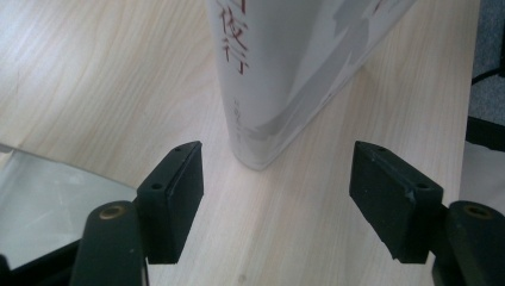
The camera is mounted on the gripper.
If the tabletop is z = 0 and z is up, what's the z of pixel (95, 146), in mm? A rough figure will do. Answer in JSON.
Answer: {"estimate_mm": 0}
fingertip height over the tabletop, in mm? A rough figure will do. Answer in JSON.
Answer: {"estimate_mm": 106}
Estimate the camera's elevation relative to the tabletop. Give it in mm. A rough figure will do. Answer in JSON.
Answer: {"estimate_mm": 216}
